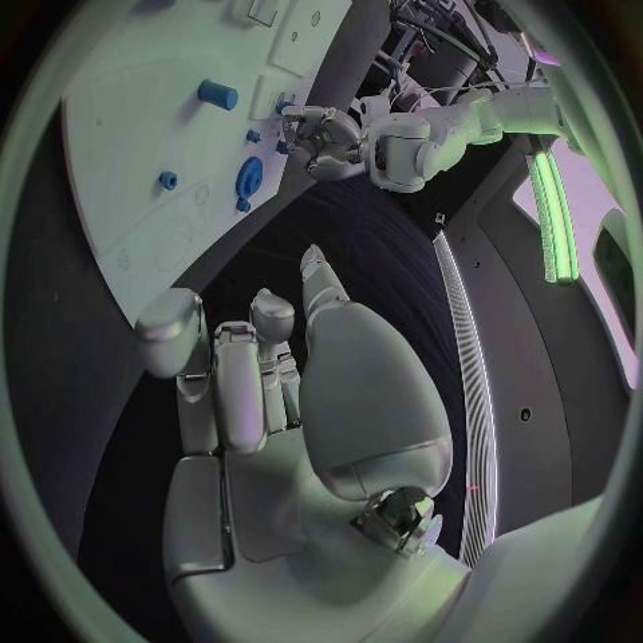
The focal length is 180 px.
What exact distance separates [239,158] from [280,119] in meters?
0.102

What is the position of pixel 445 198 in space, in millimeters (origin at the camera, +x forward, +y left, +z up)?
(2238, -2101, 1587)

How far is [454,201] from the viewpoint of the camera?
220.3cm

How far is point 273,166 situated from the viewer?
12.45 inches

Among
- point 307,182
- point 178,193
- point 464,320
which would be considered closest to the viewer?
point 178,193

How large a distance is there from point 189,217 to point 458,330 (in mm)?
2005

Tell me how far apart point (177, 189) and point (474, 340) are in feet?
6.444

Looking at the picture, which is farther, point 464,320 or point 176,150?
point 464,320

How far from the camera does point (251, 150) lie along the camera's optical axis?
221 millimetres

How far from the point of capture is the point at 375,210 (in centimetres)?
169.5

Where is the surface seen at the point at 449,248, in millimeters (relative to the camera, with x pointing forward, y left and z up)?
(2201, -2003, 873)

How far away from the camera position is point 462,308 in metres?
1.540

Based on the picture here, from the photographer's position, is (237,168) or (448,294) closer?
(237,168)

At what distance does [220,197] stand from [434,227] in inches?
130.81

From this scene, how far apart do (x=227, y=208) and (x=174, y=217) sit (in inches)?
4.31

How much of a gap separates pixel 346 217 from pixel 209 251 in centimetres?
117.9

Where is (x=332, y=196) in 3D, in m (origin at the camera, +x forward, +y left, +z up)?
(1.329, -0.138, 0.807)

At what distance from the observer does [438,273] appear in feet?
6.309

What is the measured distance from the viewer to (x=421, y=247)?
201.7cm

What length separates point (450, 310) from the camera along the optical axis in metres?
1.608

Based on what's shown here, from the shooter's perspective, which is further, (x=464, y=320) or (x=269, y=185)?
(x=464, y=320)

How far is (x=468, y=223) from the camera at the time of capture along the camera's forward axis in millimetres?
1952

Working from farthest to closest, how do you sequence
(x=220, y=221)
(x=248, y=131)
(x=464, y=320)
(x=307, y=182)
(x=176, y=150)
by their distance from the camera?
(x=464, y=320)
(x=307, y=182)
(x=220, y=221)
(x=248, y=131)
(x=176, y=150)
